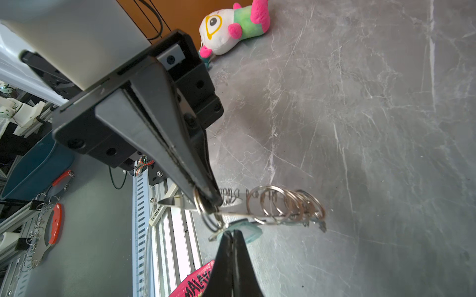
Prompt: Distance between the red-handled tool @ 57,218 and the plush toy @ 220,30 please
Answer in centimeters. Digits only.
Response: 63.0

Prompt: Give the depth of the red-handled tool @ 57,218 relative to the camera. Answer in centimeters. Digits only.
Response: 44.8

